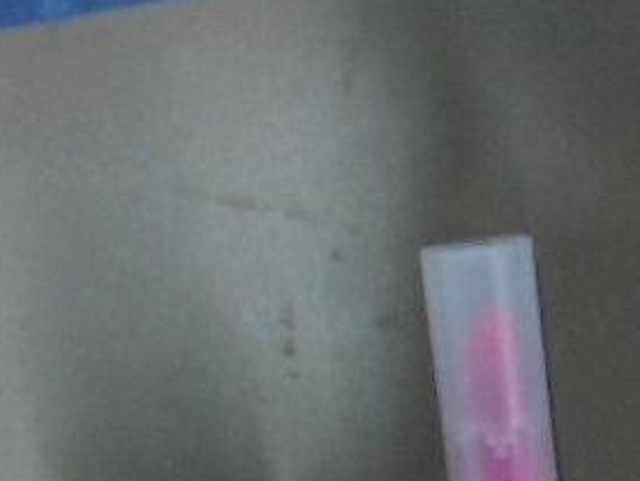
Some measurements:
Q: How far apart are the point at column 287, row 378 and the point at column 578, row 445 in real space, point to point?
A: 1.7 inches
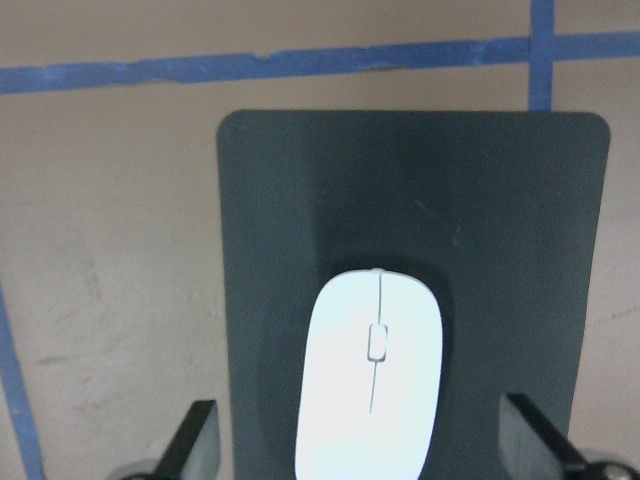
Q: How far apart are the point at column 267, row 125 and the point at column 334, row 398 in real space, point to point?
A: 4.5 inches
